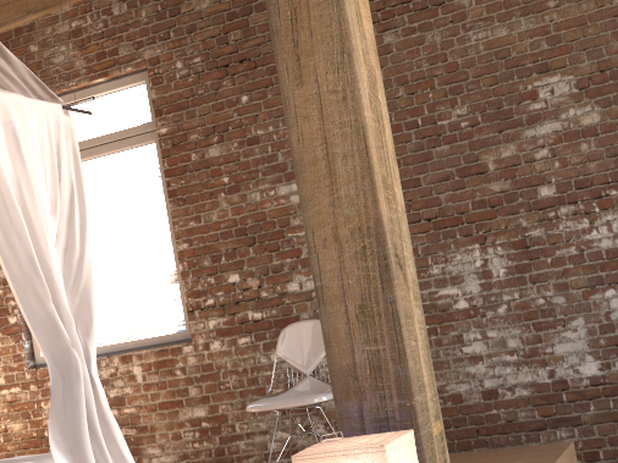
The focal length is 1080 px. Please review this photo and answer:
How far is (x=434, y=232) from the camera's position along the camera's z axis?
20.5 ft

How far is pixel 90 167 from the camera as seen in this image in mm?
7198

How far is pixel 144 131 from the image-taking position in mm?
7025

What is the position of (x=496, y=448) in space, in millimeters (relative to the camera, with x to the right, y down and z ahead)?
(1058, 1225, 6098)

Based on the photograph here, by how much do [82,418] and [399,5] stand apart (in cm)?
309

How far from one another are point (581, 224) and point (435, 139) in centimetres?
95

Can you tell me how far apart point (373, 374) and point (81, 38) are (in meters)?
4.30

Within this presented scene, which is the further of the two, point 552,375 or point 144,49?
point 144,49

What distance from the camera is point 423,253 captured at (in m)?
6.27

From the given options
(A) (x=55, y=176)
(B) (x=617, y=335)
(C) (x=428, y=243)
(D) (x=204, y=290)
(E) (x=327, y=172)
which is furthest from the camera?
(D) (x=204, y=290)

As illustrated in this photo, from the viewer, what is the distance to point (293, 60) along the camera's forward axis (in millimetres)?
3733

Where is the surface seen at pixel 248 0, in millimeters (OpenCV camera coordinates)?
(-381, -1421, 6688)

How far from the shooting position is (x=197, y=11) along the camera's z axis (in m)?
6.82

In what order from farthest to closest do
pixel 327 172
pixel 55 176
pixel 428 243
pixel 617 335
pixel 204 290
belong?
pixel 204 290 → pixel 428 243 → pixel 617 335 → pixel 55 176 → pixel 327 172

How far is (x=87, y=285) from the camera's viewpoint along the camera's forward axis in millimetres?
4901

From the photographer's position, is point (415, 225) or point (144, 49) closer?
point (415, 225)

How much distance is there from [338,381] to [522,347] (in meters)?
2.64

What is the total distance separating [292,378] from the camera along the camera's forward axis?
250 inches

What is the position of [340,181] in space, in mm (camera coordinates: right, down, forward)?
(103, -168, 3665)

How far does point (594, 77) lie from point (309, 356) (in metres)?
2.21

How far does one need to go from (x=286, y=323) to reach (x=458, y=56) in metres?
1.86

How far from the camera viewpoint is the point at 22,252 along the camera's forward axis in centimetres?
455

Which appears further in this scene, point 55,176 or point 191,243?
point 191,243
